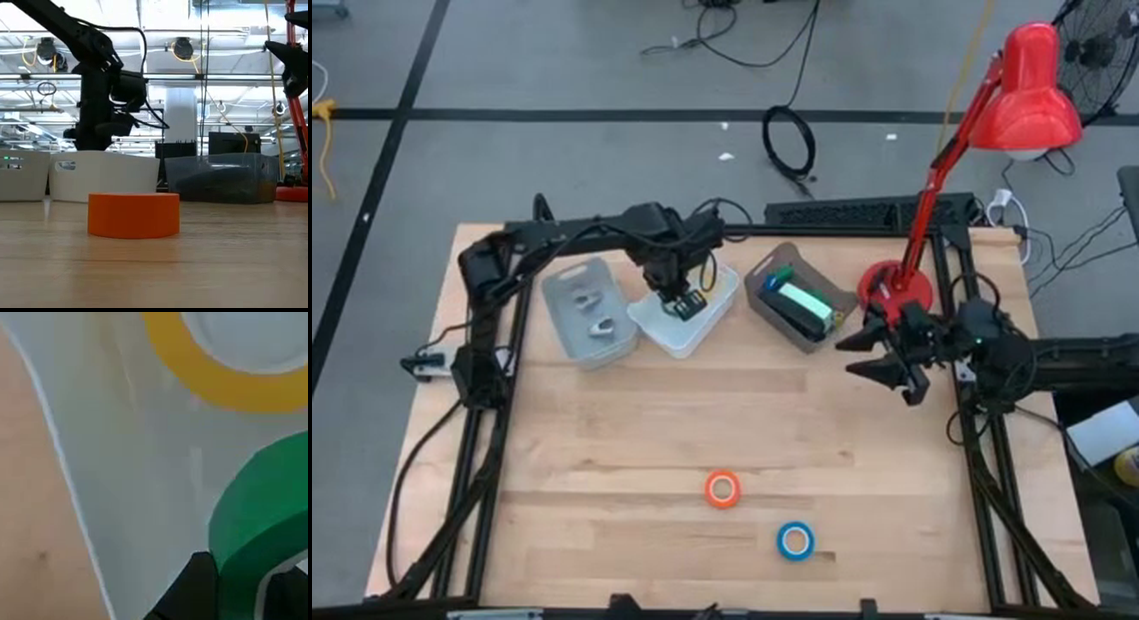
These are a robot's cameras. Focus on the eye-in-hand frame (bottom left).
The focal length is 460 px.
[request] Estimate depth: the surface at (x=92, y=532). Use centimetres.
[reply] That's 15.3 centimetres.
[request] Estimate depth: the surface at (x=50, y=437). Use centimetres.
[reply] That's 14.9 centimetres.
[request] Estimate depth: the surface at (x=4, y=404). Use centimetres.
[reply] That's 15.0 centimetres.
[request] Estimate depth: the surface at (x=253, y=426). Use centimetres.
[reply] That's 13.5 centimetres.
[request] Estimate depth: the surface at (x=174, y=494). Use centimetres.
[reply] That's 14.4 centimetres.
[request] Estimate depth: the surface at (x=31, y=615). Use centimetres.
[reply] That's 17.1 centimetres.
